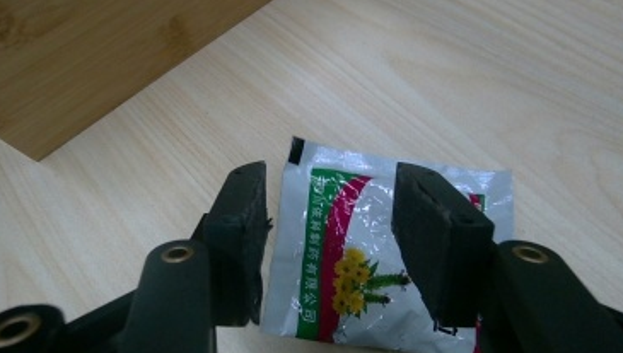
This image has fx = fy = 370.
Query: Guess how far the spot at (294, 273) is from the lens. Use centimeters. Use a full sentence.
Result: From the lens, the spot at (294, 273) is about 13 cm away.
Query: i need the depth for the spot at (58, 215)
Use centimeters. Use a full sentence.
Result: The camera is separated from the spot at (58, 215) by 15 cm.
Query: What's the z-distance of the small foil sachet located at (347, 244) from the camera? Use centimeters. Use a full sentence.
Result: From where the picture was taken, the small foil sachet located at (347, 244) is about 13 cm away.
